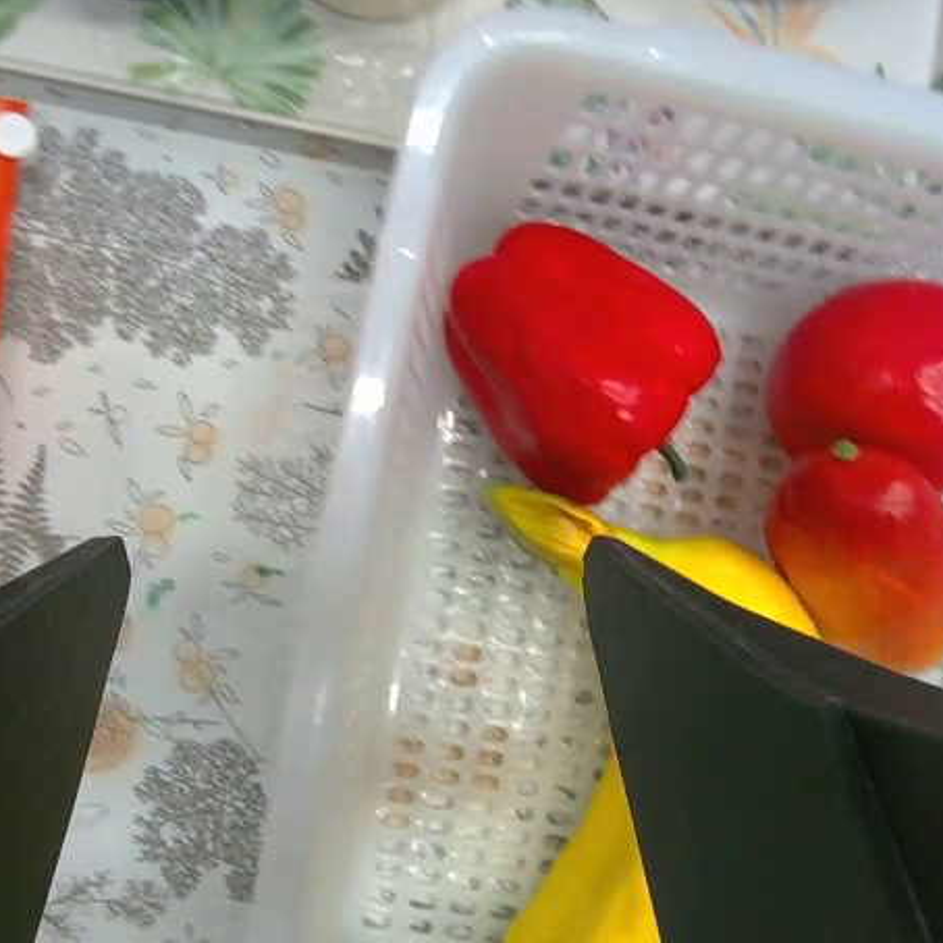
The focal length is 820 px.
Where should a text box go to avoid covering the red round fruit at pixel 902,366, left or right?
=> left
As a shutter curtain closes across the frame starting from the right, which is hidden last, the red round fruit at pixel 902,366 or the red pepper at pixel 582,356?
=> the red pepper
